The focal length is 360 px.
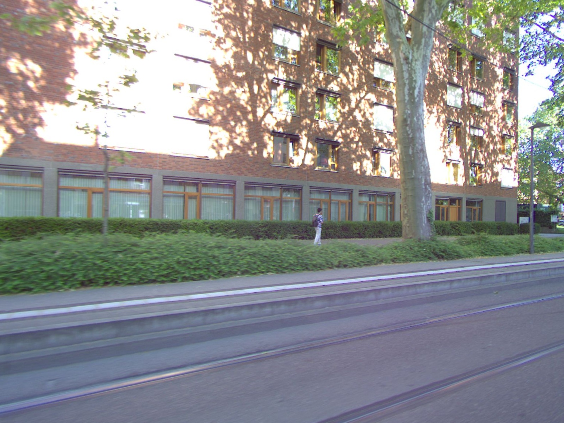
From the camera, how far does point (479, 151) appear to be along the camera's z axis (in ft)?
107

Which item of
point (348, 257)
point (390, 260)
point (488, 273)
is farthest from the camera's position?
point (390, 260)

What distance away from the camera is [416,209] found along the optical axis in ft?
36.1

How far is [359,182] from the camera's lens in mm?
24996

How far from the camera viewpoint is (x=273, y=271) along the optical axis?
778cm

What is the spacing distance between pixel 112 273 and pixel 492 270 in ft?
25.5

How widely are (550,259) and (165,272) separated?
33.4ft

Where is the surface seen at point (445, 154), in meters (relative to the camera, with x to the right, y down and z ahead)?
(13.44, -4.51, 30.17)

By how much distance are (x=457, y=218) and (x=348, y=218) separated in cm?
1074

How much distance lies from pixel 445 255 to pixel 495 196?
91.3 feet

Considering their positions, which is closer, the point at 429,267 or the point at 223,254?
the point at 223,254

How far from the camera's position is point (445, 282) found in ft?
23.3

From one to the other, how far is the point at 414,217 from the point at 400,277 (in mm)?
4651

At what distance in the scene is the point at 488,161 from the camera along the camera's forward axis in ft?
110

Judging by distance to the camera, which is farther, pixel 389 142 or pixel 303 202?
pixel 389 142

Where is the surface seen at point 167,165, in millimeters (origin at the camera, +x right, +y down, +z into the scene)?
(-5738, -2190, 18091)

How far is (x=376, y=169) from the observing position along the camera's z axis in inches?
1021

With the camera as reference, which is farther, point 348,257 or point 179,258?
point 348,257

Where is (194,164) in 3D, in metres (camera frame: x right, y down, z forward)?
(-4.58, -2.37, 18.88)

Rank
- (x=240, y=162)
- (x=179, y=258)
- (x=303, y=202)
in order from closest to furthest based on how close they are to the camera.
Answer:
(x=179, y=258) → (x=240, y=162) → (x=303, y=202)

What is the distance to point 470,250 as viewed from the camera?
11.8 metres

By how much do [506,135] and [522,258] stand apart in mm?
30006

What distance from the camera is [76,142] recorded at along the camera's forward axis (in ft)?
52.5
